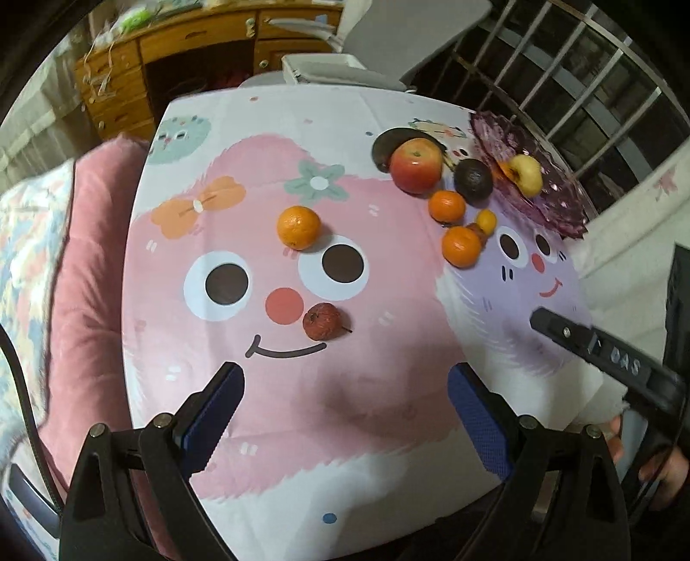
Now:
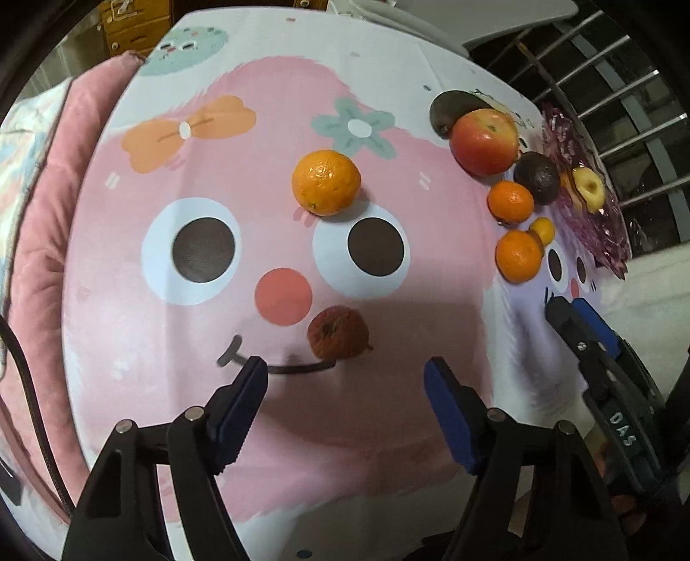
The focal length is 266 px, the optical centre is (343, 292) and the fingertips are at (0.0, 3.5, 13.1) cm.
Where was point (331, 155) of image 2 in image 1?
[298, 209]
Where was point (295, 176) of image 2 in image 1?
[278, 227]
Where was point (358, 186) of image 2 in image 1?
[319, 226]
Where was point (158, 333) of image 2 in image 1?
[201, 342]
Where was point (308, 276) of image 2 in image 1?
[298, 290]
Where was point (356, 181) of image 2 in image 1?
[317, 223]
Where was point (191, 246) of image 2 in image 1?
[218, 282]
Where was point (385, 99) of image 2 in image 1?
[336, 153]
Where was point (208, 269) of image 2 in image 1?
[232, 295]
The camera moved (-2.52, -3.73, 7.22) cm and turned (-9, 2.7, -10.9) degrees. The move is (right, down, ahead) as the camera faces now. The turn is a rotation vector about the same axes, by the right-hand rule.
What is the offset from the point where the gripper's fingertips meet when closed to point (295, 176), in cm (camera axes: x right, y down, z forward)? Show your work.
Match in image 1: (278, 227)
Lens distortion: small
Corrected for the turn = (278, 227) rotated by (9, -2.7, 10.9) degrees = (279, 166)
Parallax in x = 279 - 295 = -16 px
Pixels from centre = 279 - 343 = -64 px
Depth = (focal length · move right - pixels from centre · move ahead) / parallax = (266 · (-2.52) - (-64) · 7.22) / (-16) = (-670.32 - (-462.08)) / (-16) = -208.24 / (-16) = 13.0 cm
Right of the camera ≈ -2.5 cm
Down from the camera ≈ -6.2 cm
From the fingertips = (right, down, depth) - fingertips = (-2.5, -6.2, 13.0) - (0.0, 3.5, 13.1) = (-2.5, -9.7, -0.1) cm
Between the fingers? no
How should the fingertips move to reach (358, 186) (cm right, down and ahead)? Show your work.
Match in image 1: (319, 226)
Lens distortion: small
Corrected for the turn = (319, 226) rotated by (9, -2.7, 10.9) degrees = (323, 174)
Parallax in x = 323 - 358 = -35 px
Pixels from centre = 323 - 343 = -20 px
Depth = (focal length · move right - pixels from centre · move ahead) / parallax = (266 · (-2.52) - (-20) · 7.22) / (-35) = (-670.32 - (-144.4)) / (-35) = -525.92 / (-35) = 15.0 cm
Right of the camera ≈ 0.9 cm
Down from the camera ≈ -6.3 cm
From the fingertips = (right, down, depth) - fingertips = (0.9, -6.3, 15.0) - (0.0, 3.5, 13.1) = (0.9, -9.8, 1.9) cm
Between the fingers? no
